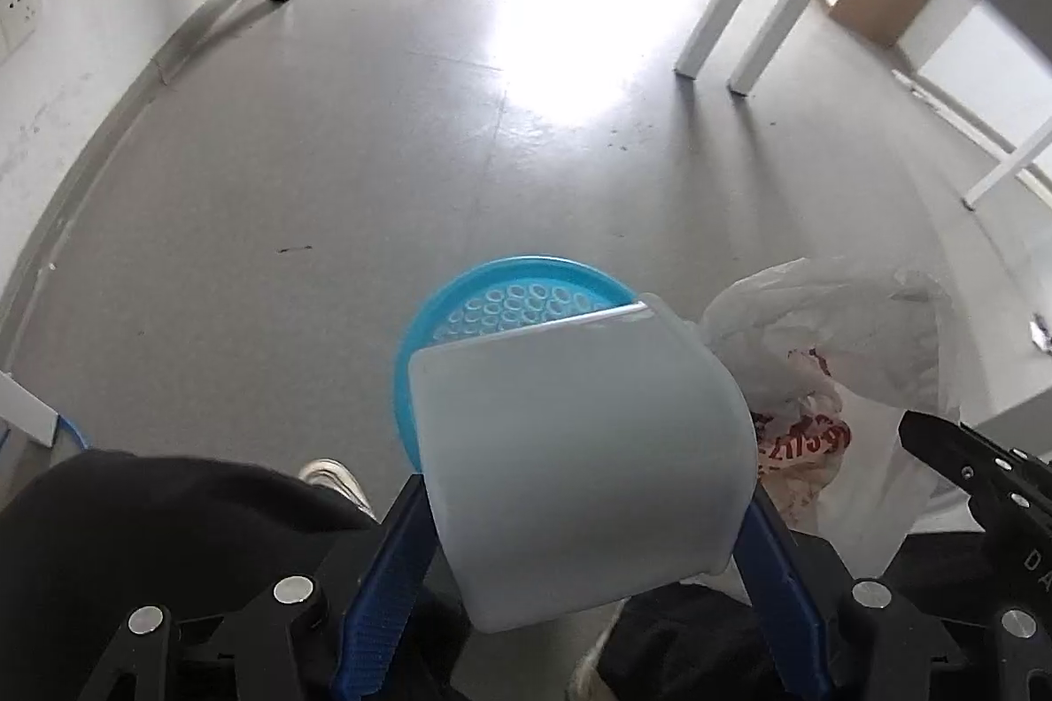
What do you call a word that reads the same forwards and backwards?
A palindrome
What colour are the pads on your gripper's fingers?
The pads are dark blue.
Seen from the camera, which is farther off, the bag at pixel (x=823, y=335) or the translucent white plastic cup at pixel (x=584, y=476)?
bag
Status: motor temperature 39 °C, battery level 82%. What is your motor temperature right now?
My motor temperature is 39 °C.
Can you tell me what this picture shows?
My gripper is holding a whitish plastic container above a round blue object with a pattern of ovals, with a plastic bag beside it on a grey floor.
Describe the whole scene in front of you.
I'm looking down at a grey floor in an indoor space, with bright light reflecting off it and pale furniture legs near the edges. My gripper holds a pale plastic container over a round blue item, and a white plastic bag with red printing is to the right. Someone's dark-clothed legs are visible at the bottom.
